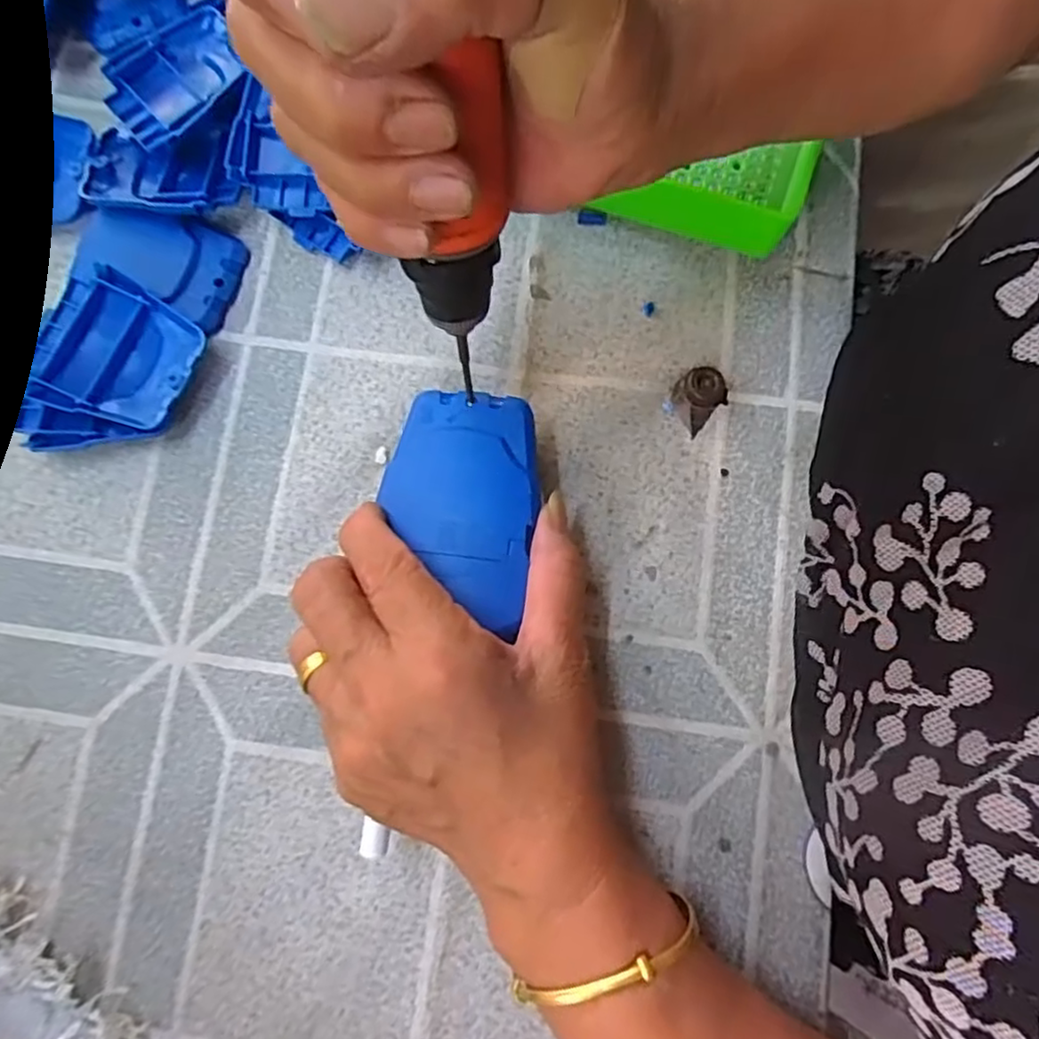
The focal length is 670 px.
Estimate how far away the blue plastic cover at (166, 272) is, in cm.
28.8
